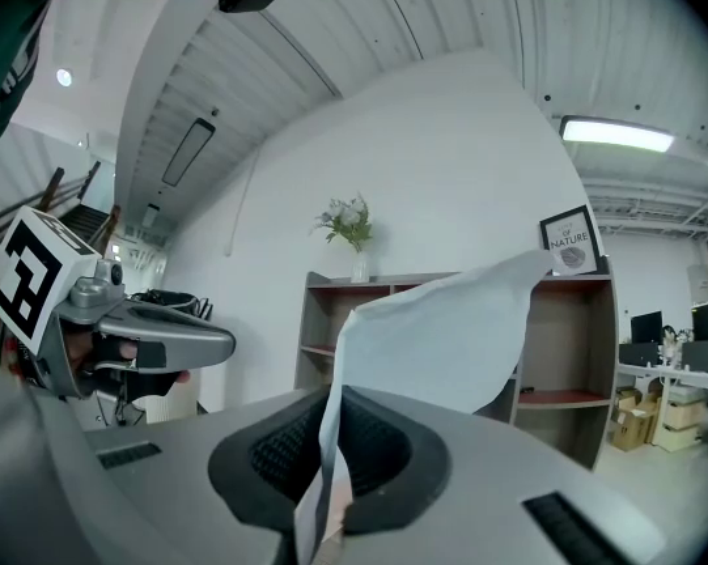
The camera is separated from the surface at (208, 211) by 6 ft.
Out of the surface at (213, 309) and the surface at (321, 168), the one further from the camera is the surface at (213, 309).
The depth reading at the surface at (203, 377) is 4 ft.
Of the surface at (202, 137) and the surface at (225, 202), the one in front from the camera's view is the surface at (202, 137).
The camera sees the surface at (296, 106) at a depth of 5 ft.
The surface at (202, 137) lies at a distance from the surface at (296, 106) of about 3 ft.
